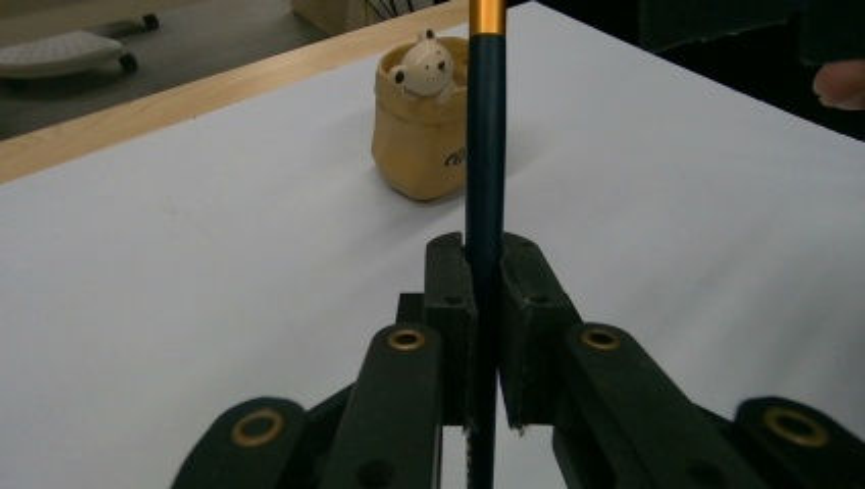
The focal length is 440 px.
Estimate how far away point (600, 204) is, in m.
0.296
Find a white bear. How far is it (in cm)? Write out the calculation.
Location: (421, 76)
Edges: (406, 51), (449, 94)
Span in the image = √((449 − 406)² + (94 − 51)²) = 61 px
Actual span ≈ 3.1 cm
Distance from the camera = focal length × actual span / span in the image = 440 × 3.1 / 61 = 22.4 cm
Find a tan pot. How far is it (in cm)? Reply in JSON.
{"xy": [419, 135], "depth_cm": 25.7}
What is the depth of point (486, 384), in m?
0.084
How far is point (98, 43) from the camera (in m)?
1.457
